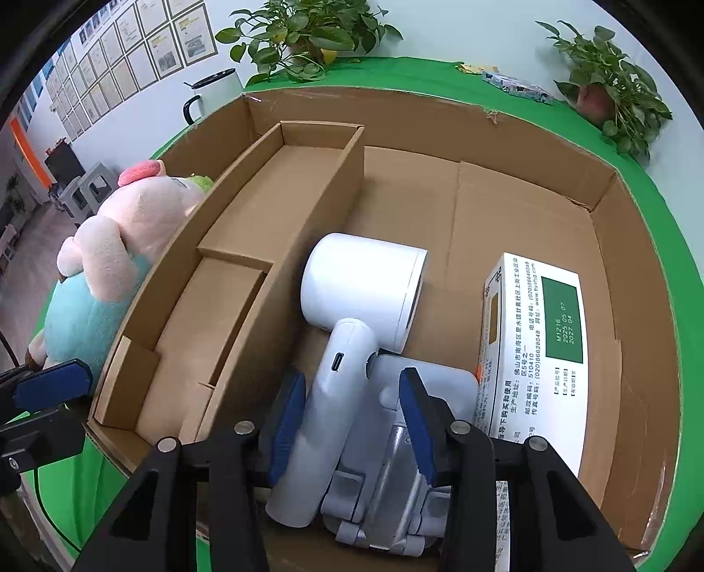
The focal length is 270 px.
Am I right that pixel (474, 407) is closer to the camera than pixel (412, 388), or not? Write 1 for yes and 0 for no. 0
In this image, which is closer: pixel (493, 229) or pixel (190, 280)? pixel (190, 280)
Pixel (344, 511) closer than 2 inches to the lens? Write 1 for yes and 0 for no. 0
